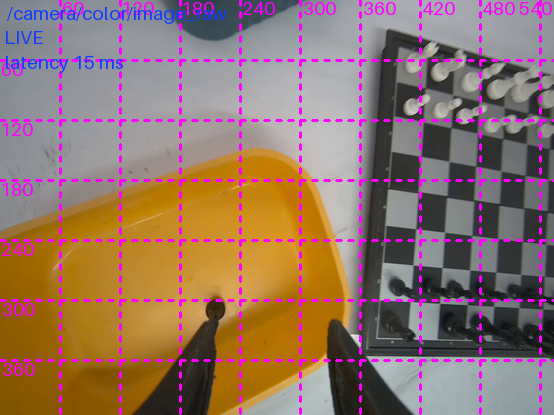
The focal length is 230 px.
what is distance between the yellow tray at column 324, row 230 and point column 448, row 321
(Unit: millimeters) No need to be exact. 185
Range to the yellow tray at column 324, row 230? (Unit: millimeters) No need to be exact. 183
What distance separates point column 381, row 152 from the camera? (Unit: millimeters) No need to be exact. 241
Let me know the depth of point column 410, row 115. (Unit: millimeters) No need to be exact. 249
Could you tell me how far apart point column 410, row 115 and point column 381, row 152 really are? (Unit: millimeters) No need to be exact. 52
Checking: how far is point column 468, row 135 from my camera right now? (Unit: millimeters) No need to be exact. 264
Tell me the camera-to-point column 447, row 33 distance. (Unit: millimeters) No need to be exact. 286
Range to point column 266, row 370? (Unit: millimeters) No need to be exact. 186
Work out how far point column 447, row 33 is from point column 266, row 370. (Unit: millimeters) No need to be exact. 400
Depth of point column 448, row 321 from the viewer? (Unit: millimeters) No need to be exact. 251
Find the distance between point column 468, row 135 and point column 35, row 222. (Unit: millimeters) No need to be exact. 394
